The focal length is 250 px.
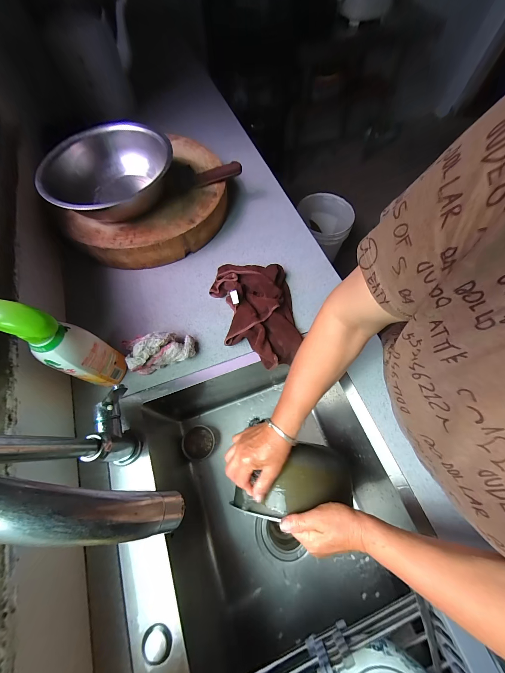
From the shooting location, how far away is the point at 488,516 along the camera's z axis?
204mm

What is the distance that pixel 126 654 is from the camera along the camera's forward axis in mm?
321

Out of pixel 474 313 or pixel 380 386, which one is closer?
pixel 474 313

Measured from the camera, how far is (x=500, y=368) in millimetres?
169

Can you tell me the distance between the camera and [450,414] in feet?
0.689

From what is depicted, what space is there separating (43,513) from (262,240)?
603 mm

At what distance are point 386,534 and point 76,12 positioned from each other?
4.257 feet

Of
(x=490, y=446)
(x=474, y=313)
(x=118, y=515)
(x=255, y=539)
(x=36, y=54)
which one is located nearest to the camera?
(x=118, y=515)

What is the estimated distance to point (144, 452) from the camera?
1.393 feet

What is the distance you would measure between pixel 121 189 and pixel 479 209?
2.193ft

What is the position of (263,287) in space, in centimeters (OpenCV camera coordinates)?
(2.2, -9.9, 50.4)

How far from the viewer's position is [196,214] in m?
0.560

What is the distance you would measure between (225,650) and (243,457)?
1.908 feet

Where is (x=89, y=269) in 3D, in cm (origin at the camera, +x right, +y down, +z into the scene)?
(-36.8, -15.1, 56.3)

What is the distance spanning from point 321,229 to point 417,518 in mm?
1389

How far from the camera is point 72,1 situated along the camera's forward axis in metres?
0.636

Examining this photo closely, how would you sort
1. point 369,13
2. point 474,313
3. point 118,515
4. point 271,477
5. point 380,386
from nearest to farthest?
1. point 118,515
2. point 474,313
3. point 271,477
4. point 380,386
5. point 369,13

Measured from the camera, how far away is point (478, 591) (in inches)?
9.65

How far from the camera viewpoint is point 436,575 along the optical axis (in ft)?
0.877

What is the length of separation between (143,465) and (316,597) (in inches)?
17.46

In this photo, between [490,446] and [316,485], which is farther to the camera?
[316,485]

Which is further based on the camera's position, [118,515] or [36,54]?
[36,54]

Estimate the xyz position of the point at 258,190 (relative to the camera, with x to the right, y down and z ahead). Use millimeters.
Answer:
(17, -403, 687)
